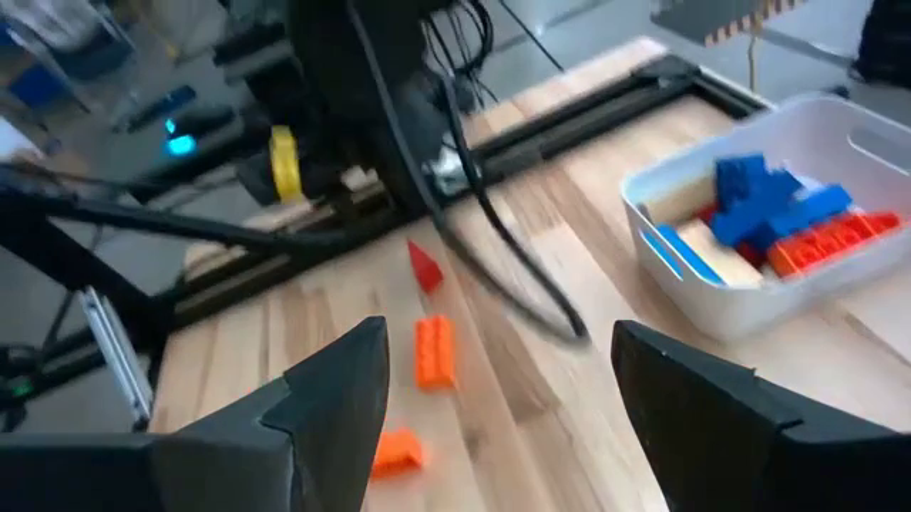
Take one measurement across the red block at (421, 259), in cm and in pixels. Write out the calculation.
Real span ≈ 5.7 cm
Endpoints: (412, 242), (435, 286)
Span in the image = √((435 − 412)² + (286 − 242)²) = 50 px
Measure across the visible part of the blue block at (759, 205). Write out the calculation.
Real span ≈ 7.1 cm
Endpoints: (716, 238), (795, 178)
Span in the image = √((795 − 716)² + (238 − 178)²) = 99 px
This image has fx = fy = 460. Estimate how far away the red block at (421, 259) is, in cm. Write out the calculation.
Distance = focal length × real span / span in the image = 460 × 5.7 / 50 = 52.4 cm
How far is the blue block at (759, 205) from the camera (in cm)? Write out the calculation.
Distance = focal length × real span / span in the image = 460 × 7.1 / 99 = 33.0 cm
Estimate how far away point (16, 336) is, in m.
2.317
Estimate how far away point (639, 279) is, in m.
0.422
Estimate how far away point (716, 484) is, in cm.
7.0
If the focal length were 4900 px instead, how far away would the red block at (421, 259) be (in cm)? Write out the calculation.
Distance = focal length × real span / span in the image = 4900 × 5.7 / 50 = 558.6 cm
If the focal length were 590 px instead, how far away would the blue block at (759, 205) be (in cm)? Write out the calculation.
Distance = focal length × real span / span in the image = 590 × 7.1 / 99 = 42.3 cm
